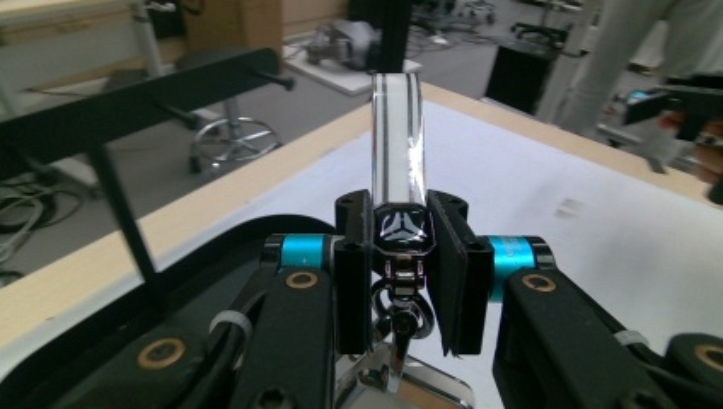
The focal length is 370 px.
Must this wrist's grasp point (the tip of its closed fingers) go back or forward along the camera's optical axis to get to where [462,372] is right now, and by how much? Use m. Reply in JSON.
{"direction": "forward", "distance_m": 0.177}

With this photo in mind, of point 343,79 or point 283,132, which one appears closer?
point 283,132

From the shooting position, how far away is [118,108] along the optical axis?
194 millimetres

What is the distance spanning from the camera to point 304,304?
6.3 centimetres

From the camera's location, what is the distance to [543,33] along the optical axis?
334.2 centimetres

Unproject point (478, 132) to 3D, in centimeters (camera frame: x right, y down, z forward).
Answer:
(18.7, -11.6, 59.4)

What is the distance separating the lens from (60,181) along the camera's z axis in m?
1.469

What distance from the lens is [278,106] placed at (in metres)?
2.049

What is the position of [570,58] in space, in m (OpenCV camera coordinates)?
(1.018, -0.712, 1.794)

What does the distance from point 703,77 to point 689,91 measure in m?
0.041

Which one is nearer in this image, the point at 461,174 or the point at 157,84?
the point at 157,84

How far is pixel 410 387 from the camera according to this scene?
0.090 metres

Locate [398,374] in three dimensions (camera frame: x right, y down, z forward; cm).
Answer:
(0.9, 4.2, 9.0)

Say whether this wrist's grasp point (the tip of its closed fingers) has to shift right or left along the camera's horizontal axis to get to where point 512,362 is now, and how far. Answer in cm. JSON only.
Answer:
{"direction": "right", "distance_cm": 2.0}

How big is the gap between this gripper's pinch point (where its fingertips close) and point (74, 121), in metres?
0.172

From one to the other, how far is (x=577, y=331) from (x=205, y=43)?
252.0cm

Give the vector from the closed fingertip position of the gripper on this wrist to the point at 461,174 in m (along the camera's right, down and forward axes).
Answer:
(0.124, -0.048, 0.385)

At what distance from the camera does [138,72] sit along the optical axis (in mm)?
2098

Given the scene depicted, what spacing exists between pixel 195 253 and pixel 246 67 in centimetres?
17.4

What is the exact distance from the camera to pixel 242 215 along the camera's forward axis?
0.412 m

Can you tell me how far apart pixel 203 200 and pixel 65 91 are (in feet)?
7.058

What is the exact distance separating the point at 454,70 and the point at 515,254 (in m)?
2.815

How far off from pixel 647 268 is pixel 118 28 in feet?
6.428

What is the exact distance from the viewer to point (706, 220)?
0.462 meters

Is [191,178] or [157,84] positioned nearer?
[157,84]

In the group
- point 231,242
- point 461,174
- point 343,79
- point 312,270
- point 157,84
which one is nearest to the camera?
point 312,270

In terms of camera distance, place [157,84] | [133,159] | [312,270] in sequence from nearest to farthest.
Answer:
[312,270] < [157,84] < [133,159]
